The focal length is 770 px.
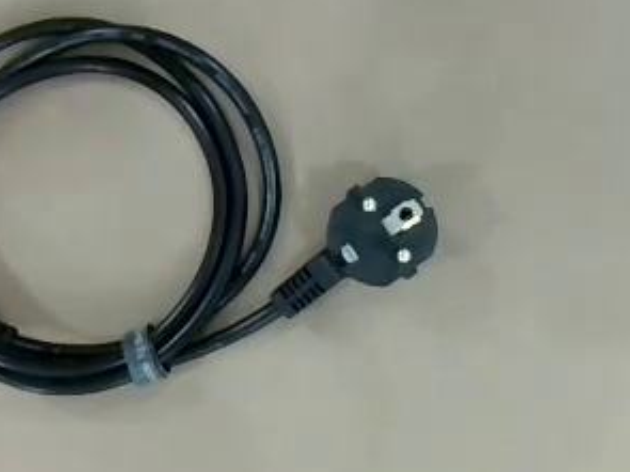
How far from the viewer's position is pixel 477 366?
0.962 feet

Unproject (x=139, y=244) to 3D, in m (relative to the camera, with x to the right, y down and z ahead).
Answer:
(-0.069, 0.002, 0.299)

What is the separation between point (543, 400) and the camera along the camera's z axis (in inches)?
11.51

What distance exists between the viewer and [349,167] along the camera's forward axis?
0.958ft

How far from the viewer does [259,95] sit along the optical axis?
292 mm

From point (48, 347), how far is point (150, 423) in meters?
0.052

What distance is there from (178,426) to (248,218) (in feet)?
0.290

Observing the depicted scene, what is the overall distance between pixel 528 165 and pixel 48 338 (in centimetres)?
20.3

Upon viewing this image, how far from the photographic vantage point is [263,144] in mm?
284

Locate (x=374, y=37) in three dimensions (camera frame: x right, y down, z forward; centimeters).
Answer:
(2.2, -7.6, 28.8)

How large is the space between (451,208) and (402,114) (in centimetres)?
4.0

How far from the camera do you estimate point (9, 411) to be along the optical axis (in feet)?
1.012

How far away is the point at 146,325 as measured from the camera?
0.298m

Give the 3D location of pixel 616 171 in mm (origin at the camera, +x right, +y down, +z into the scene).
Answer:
(116, -27, 284)

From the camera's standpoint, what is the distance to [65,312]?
304mm

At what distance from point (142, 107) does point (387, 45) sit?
9.7cm

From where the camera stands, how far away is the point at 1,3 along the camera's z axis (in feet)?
0.975

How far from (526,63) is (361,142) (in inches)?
2.76
